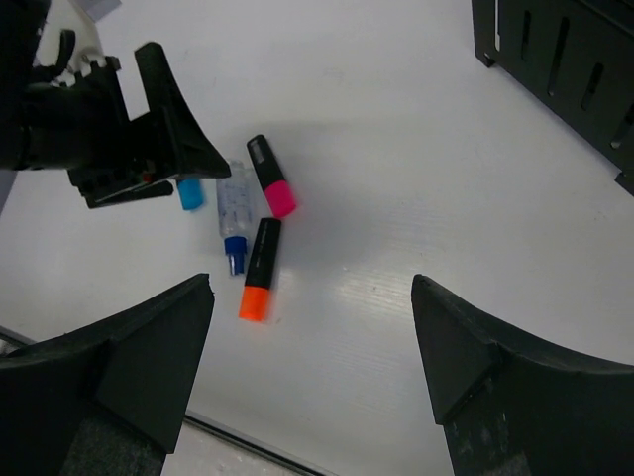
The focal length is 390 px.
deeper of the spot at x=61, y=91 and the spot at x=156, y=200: The spot at x=156, y=200
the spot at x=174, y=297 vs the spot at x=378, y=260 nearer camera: The spot at x=174, y=297
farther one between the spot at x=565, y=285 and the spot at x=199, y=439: The spot at x=199, y=439
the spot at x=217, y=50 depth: 20.4 inches
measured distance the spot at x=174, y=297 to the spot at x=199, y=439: 12.5 inches
